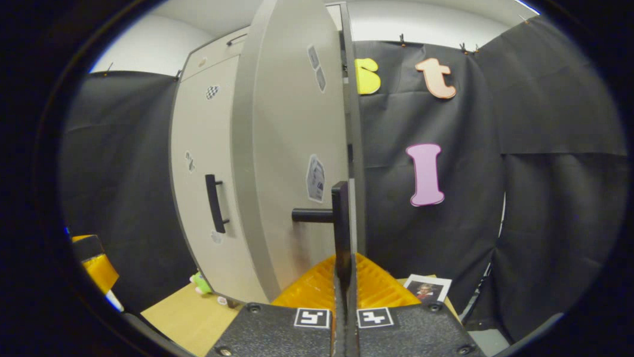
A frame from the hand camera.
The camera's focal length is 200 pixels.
Please determine whether the printed card at (428, 288) is closer to the camera than pixel (193, 181).
no

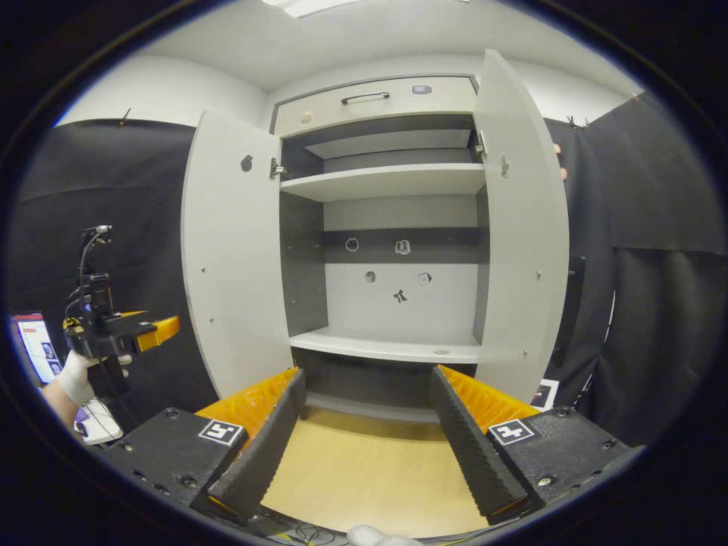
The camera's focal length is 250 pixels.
Please determine whether the shoe cabinet at (393, 227) is closer to the camera than pixel (287, 323).
no

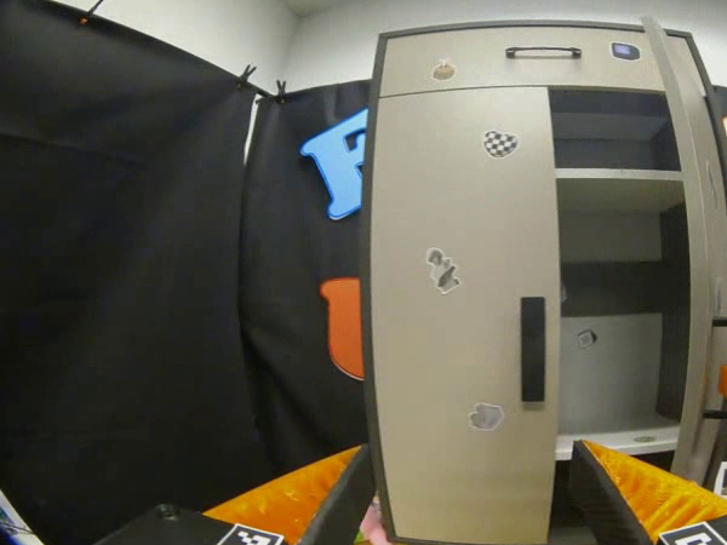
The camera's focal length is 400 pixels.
Please determine whether the grey shoe cabinet at (497, 59) is closer to the camera than pixel (199, 148).
yes

